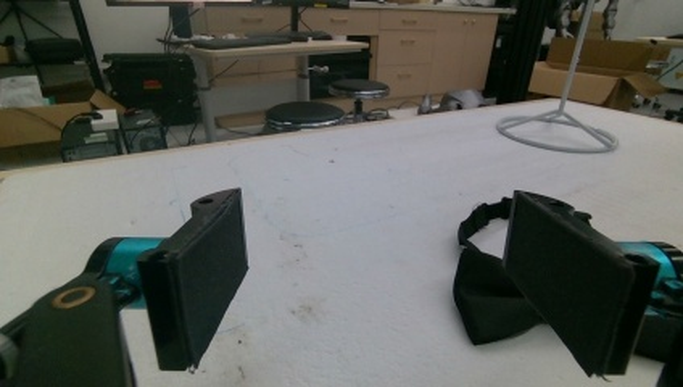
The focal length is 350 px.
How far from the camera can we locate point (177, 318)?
66mm

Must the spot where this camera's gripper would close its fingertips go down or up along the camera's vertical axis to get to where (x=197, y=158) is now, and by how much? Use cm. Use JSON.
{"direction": "up", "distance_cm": 4.2}

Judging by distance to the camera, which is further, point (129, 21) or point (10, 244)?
point (129, 21)

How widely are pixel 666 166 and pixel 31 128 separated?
7.946 feet

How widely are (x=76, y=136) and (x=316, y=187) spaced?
4.507 ft

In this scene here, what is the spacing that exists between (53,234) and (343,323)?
0.204 meters

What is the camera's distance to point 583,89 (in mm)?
1685

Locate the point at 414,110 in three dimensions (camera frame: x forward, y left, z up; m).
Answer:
(2.913, -0.609, 0.692)

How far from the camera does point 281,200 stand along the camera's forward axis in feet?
0.909

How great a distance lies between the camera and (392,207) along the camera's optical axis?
27.0 cm

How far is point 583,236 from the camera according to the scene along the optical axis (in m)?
0.072

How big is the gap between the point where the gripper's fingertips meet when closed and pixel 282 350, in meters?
0.083

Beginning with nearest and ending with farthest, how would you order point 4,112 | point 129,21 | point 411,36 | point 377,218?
point 377,218 < point 4,112 < point 129,21 < point 411,36

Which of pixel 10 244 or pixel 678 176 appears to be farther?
pixel 678 176

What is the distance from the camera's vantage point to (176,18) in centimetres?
153.5

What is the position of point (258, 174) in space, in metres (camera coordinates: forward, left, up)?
(0.320, 0.076, 0.017)

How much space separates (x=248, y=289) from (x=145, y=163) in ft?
0.719

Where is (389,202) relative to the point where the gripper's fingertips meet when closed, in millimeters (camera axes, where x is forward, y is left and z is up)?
(164, -28, 1)

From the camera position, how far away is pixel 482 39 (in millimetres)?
3235

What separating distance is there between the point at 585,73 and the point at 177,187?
2.050 meters

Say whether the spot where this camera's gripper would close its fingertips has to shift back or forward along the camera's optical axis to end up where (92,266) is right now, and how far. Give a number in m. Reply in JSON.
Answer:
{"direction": "back", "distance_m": 0.038}

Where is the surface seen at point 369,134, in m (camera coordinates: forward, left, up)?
(0.428, -0.034, 0.072)

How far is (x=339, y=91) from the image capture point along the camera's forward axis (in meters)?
1.757

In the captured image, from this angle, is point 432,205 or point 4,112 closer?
point 432,205

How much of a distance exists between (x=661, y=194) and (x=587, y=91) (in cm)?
171.9

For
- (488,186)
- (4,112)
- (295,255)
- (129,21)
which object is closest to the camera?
(295,255)

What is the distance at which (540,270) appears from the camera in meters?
0.087
